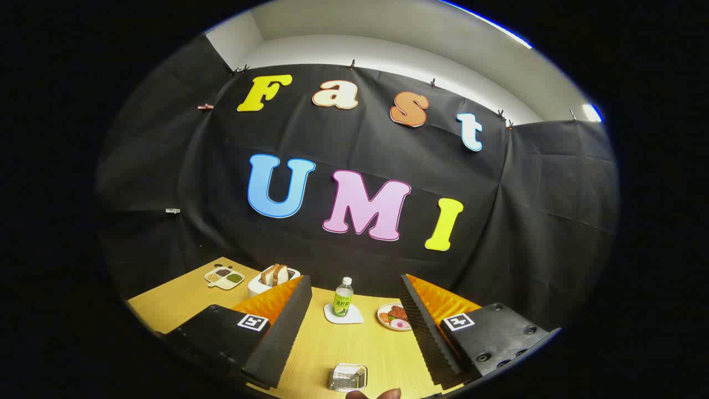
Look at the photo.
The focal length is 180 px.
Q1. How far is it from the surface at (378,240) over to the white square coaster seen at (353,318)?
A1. 414 mm

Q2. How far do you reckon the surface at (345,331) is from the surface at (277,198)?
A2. 701 mm

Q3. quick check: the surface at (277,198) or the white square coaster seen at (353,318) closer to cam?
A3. the white square coaster seen at (353,318)

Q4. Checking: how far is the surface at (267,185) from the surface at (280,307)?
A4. 802 mm

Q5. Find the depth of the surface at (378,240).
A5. 821 mm

